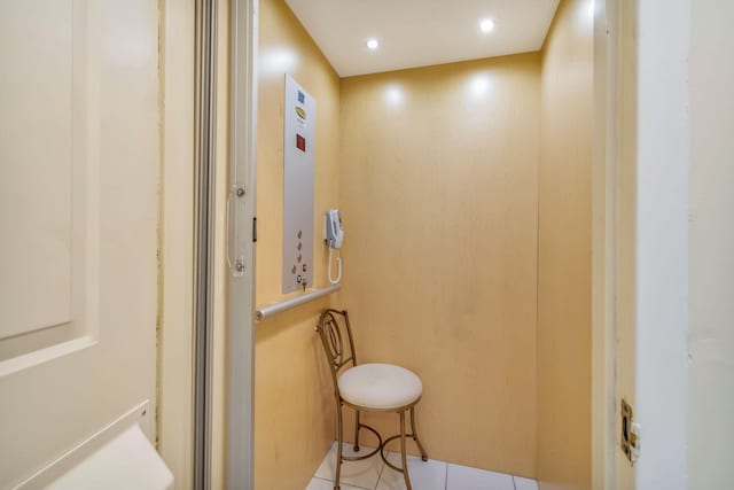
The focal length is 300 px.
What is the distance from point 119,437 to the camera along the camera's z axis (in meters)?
0.61

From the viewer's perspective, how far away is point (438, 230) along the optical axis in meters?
1.91

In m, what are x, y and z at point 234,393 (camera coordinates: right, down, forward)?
(-0.42, 0.46, 0.93)

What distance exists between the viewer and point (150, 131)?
0.69 meters

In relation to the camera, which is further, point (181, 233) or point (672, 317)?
point (181, 233)

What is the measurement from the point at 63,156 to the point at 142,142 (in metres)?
0.16

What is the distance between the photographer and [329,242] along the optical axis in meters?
1.85

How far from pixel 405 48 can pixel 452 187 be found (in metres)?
0.86

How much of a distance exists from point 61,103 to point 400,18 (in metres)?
1.51

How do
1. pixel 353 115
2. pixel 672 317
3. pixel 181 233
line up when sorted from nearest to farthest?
1. pixel 672 317
2. pixel 181 233
3. pixel 353 115

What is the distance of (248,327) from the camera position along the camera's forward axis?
93cm

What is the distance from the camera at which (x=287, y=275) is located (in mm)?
1432

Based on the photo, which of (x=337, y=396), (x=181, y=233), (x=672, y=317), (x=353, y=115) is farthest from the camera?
(x=353, y=115)

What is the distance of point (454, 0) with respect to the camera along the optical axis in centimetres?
139

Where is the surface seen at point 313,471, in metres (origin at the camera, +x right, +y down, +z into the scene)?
(-0.31, 1.29, 1.70)

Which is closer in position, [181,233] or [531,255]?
[181,233]

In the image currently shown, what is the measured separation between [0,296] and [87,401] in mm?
246

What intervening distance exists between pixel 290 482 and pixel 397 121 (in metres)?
2.13

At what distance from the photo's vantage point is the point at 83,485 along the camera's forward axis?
51cm

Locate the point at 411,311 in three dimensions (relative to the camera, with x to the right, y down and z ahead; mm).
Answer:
(290, 436, 1952)

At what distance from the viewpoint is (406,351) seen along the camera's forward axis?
195cm

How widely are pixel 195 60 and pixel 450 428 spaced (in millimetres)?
2202
